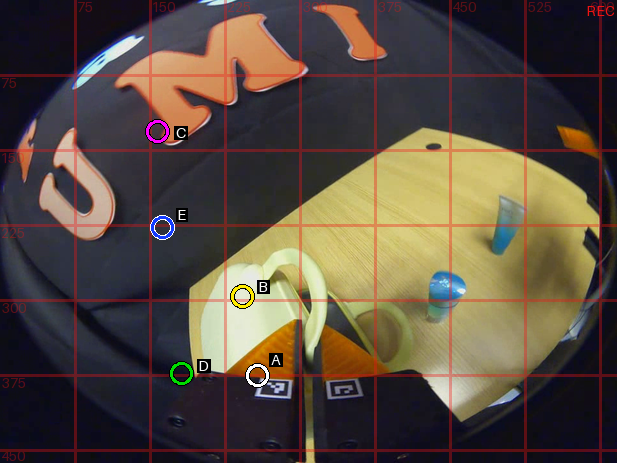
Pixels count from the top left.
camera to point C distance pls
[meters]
The depth at point C is 0.320 m.
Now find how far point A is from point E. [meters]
The Euclidean distance from point E to point A measures 0.572 m.
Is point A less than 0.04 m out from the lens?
No.
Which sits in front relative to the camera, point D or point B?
In the depth comparison of point D and point B, the closer one is point B.
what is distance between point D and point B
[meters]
From point D to point B it is 0.940 m.
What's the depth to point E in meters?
Relative to the camera, point E sits at a depth of 0.474 m.
